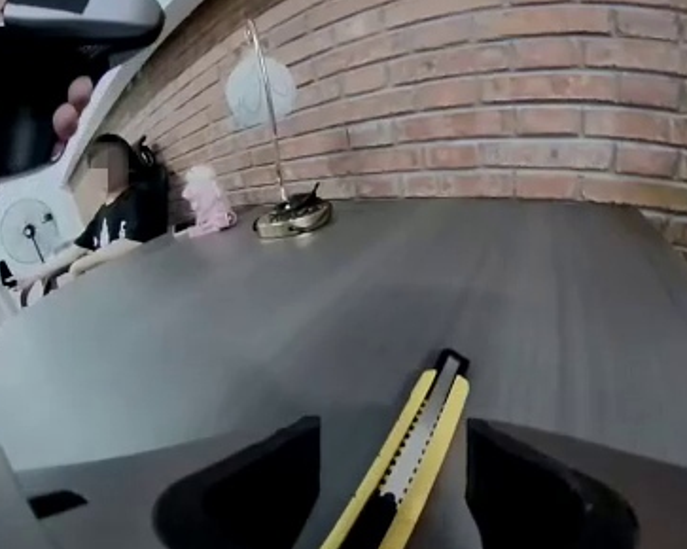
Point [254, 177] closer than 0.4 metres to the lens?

no

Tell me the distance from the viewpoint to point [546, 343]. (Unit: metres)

0.164

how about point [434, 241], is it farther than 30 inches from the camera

no

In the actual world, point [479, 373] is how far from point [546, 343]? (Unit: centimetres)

5.7

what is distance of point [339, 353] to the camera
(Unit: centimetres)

20.9

